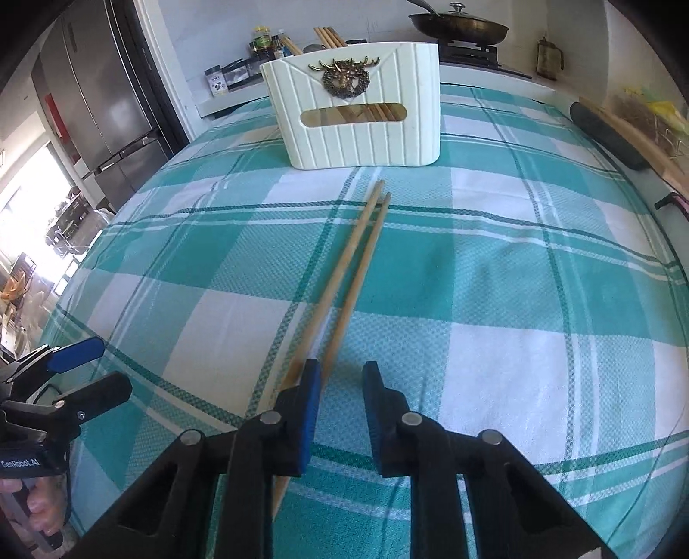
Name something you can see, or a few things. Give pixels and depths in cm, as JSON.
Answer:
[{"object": "holder", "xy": [358, 108], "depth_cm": 18.6}]

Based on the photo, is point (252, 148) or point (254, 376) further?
point (252, 148)

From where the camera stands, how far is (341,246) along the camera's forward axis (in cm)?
17.9

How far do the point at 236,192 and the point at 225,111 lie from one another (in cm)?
64.9

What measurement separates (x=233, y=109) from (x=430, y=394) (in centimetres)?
87.6

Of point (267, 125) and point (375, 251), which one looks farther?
point (267, 125)

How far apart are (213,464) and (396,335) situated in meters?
0.105

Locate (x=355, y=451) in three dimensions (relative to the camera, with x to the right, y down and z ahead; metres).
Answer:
(0.007, 0.070, 0.107)

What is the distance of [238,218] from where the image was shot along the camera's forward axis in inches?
8.81

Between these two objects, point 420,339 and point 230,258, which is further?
point 230,258

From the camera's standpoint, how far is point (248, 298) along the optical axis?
168 millimetres

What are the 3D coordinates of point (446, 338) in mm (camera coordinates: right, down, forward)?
(56, 21, 130)

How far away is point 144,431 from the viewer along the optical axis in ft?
0.400

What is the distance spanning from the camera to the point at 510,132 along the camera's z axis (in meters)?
0.261

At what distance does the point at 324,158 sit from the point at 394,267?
0.150m

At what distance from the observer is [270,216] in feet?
0.707

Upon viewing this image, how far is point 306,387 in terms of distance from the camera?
9.8cm

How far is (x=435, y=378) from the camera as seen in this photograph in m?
0.120
